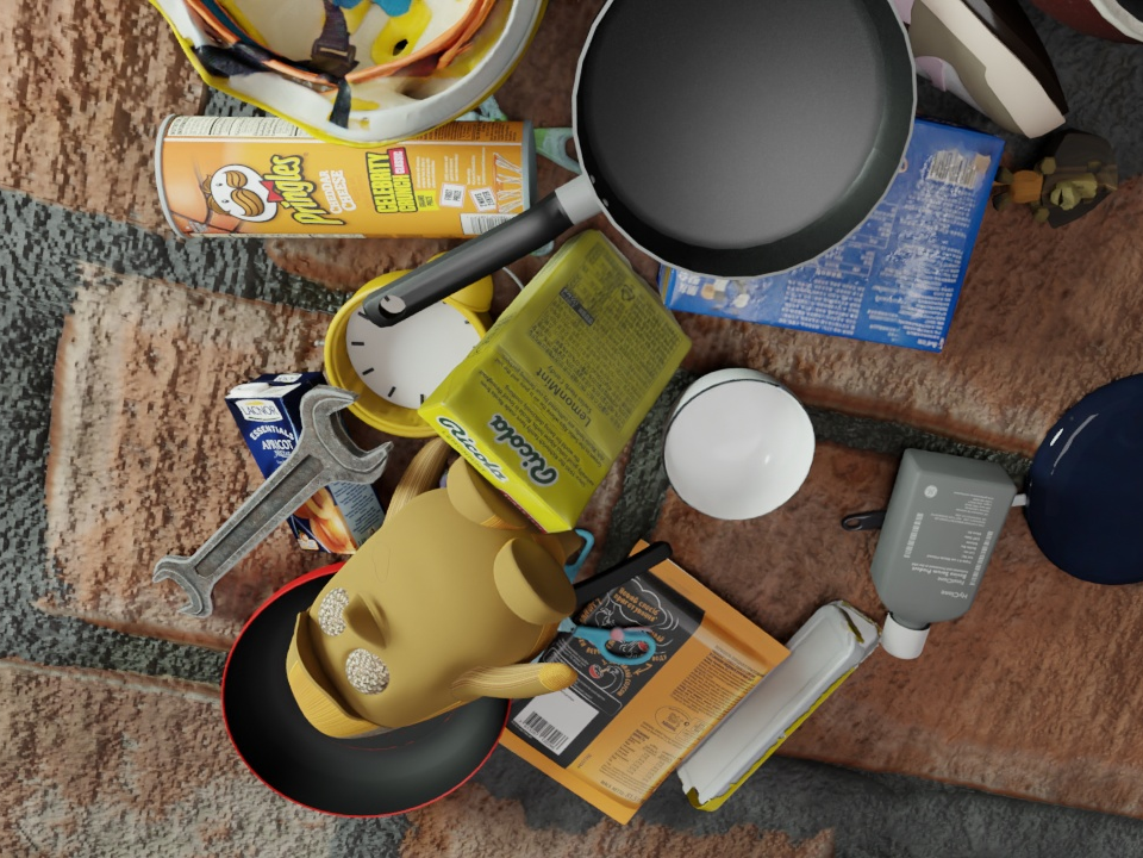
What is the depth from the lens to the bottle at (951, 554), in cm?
88.7
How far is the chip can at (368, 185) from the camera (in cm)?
68.4
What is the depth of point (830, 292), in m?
0.719
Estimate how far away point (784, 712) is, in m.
0.884
